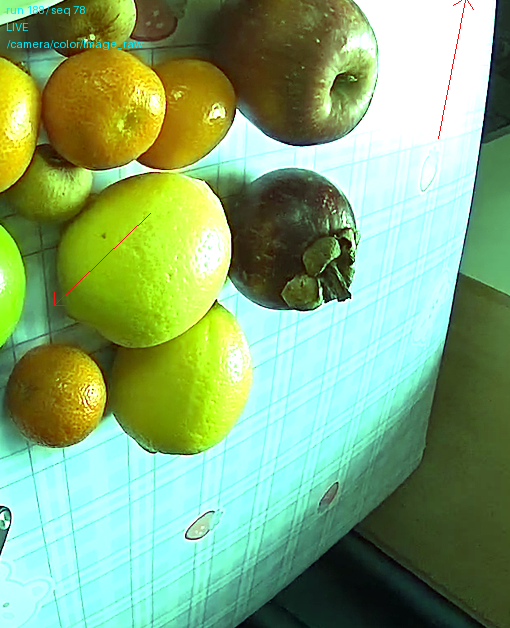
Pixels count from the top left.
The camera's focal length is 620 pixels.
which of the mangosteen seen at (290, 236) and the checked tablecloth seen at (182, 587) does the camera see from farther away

Probably the checked tablecloth.

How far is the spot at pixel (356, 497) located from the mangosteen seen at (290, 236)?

Somewhere around 35.5 cm.

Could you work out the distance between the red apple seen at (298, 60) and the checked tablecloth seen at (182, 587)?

I get 31.9 cm.

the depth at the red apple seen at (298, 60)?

Around 18.1 cm.

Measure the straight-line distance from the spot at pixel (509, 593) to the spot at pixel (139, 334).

54.1 cm

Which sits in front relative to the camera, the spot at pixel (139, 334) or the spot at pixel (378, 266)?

The spot at pixel (139, 334), by the look of it.

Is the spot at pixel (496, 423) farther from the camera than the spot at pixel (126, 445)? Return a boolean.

True

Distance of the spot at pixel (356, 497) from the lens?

Approximately 51.8 cm.

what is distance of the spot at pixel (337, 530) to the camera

Around 52.7 cm.

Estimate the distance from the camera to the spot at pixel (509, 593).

About 54.4 cm from the camera.

